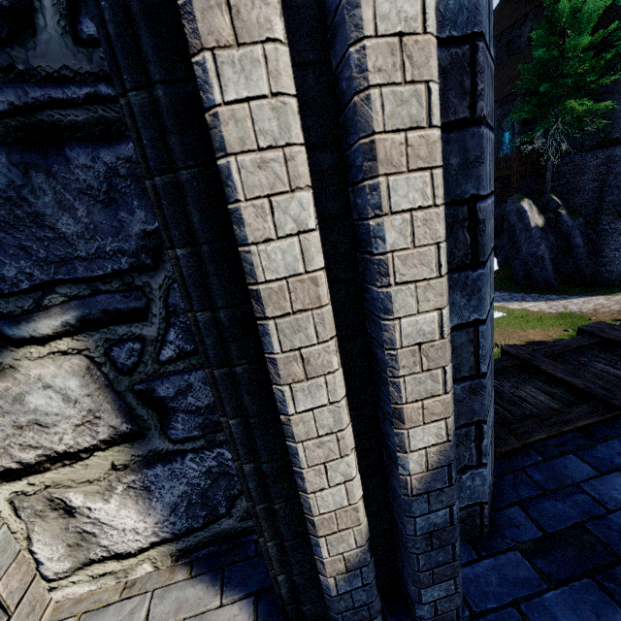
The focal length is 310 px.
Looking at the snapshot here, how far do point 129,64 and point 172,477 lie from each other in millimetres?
1735

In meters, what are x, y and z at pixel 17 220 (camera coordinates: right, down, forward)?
(-1.13, -0.35, 1.20)

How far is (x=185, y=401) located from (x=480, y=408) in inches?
54.5

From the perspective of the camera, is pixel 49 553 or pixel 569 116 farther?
pixel 569 116

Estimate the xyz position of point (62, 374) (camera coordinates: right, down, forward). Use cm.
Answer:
(-110, 28, 138)

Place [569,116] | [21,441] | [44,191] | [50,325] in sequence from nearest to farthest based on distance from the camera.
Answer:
[44,191] < [50,325] < [21,441] < [569,116]

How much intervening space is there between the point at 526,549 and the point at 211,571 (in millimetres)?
1643

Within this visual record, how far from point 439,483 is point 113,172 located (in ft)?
5.53

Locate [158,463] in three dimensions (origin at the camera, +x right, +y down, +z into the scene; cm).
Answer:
(-78, 78, 159)

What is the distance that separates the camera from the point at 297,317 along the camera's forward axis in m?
0.86

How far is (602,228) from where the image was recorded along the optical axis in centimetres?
1989

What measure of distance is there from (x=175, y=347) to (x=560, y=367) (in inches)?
123

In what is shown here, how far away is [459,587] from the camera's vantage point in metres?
1.27

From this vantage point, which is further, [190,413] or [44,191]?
[190,413]

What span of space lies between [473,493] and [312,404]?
118 centimetres

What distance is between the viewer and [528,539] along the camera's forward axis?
5.17 feet

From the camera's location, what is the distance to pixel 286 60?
0.71m

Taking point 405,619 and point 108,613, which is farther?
point 108,613

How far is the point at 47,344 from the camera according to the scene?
52.7 inches

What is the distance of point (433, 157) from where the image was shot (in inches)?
30.9

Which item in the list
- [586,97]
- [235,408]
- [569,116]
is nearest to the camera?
[235,408]

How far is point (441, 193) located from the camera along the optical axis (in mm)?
832

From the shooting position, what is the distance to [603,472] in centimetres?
184
